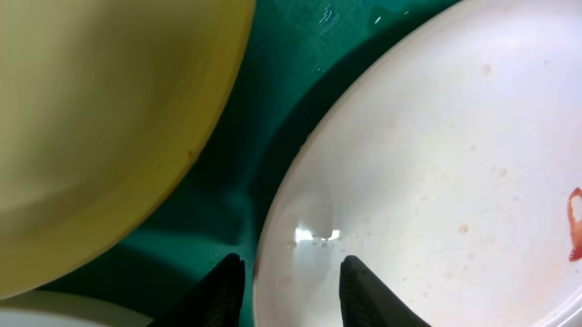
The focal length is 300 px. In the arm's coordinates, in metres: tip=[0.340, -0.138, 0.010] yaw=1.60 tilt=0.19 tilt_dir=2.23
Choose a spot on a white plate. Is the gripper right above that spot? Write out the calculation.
White plate: at (433, 177)
Where the gripper would land: (286, 252)
Error right in the image ≈ 0.057 m
Error up in the image ≈ 0.022 m
Image right, in the arm's axes = (cos(yaw), sin(yaw)) = (cos(1.60), sin(1.60)) = (-0.029, 1.000)
Image up, in the arm's axes = (-sin(yaw), cos(yaw)) = (-1.000, -0.029)
Move = error right × image right + error up × image up = 0.057 × (-0.029, 1.000) + 0.022 × (-1.000, -0.029) = (-0.024, 0.056) m
New position = tip + move = (0.340, -0.138) + (-0.024, 0.056) = (0.316, -0.082) m
Distance to move = √((-0.024)² + 0.056²) = 0.061 m
Lined up (within 0.02 m)? 0.061 ≥ 0.02, so no
